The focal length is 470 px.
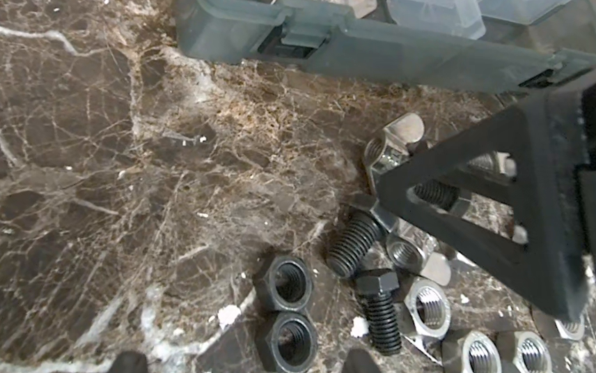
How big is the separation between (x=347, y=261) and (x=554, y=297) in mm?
78

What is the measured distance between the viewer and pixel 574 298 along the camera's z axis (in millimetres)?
165

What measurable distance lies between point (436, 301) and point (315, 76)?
119 millimetres

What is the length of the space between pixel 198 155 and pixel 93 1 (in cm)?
8.2

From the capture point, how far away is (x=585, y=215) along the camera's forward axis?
0.479ft

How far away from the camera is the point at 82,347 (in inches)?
6.42

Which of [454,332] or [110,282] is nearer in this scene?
[110,282]

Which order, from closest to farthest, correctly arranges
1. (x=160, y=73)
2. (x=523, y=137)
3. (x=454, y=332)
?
1. (x=523, y=137)
2. (x=160, y=73)
3. (x=454, y=332)

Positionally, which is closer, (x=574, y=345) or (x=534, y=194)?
(x=534, y=194)

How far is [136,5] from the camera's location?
0.683 ft

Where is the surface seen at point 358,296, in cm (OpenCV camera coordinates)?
(2.6, 4.5, 22.9)

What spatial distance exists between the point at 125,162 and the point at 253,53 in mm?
76

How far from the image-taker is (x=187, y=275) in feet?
0.620

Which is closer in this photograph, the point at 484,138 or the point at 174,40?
the point at 484,138

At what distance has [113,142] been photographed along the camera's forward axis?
186mm

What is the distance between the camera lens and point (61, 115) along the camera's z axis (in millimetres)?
177

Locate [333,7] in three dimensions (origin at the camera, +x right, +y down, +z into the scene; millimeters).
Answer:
(15, -75, 202)

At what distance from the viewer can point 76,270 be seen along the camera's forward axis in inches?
6.60

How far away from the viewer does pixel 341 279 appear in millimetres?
226

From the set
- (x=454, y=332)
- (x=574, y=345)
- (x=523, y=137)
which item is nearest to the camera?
(x=523, y=137)

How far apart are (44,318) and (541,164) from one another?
168 mm

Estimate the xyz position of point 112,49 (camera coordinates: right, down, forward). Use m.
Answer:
(-0.083, -0.057, 0.196)
